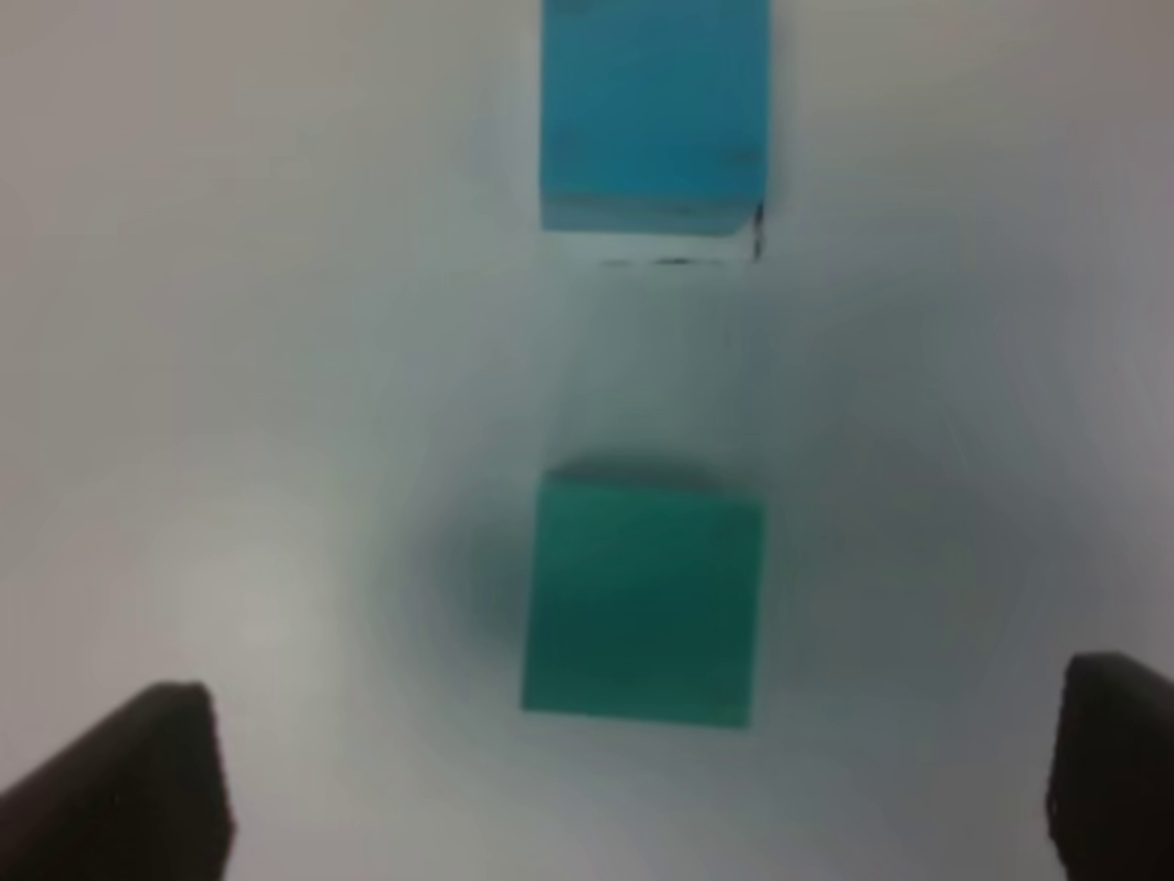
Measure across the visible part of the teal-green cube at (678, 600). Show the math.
Real span ≈ 4.0 cm
Edges: (533, 588), (758, 607)
Span in the image = √((758 - 533)² + (607 - 588)²) = 226 px
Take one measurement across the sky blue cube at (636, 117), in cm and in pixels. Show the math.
Real span ≈ 4.0 cm
Edges: (542, 117), (767, 117)
Span in the image = 767 - 542 = 225 px
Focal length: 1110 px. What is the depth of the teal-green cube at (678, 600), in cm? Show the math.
Distance = focal length × real span / span in the image = 1110 × 4.0 / 226 = 19.6 cm
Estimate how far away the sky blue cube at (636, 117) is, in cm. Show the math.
Distance = focal length × real span / span in the image = 1110 × 4.0 / 225 = 19.7 cm
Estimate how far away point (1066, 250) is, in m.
0.237
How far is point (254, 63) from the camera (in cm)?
23.1
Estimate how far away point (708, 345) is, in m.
0.233
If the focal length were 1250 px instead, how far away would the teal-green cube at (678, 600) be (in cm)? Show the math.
Distance = focal length × real span / span in the image = 1250 × 4.0 / 226 = 22.1 cm
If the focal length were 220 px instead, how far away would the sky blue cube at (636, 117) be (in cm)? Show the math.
Distance = focal length × real span / span in the image = 220 × 4.0 / 225 = 3.9 cm
